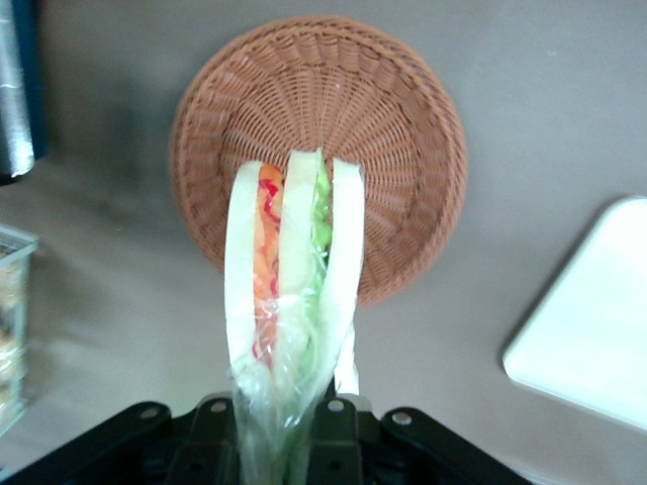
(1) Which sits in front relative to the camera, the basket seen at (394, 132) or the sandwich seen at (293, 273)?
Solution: sandwich
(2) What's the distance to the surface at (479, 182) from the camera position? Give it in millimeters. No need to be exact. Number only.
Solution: 429
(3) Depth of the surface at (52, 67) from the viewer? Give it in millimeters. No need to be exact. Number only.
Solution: 415
